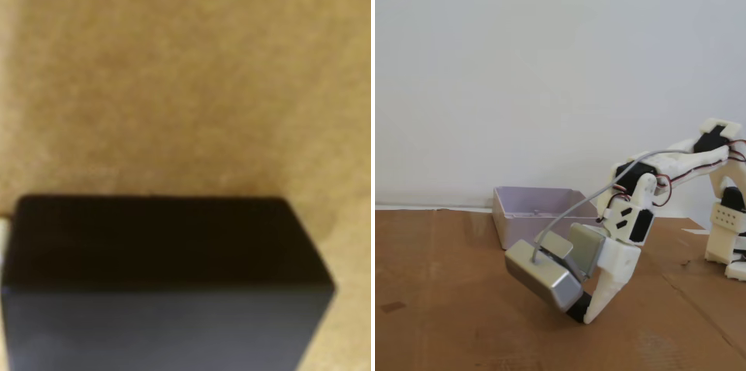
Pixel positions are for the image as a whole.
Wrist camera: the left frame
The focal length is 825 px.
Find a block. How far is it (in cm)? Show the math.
Position in the image: (163, 283)
Edges: (2, 283), (333, 283)
Span in the image = 333 - 2 = 331 px
Real span ~ 3.9 cm
Depth = focal length * real span / span in the image = 825 * 3.9 / 331 = 9.7 cm
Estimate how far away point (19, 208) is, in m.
0.104
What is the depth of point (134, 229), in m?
0.102
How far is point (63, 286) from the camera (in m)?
0.093
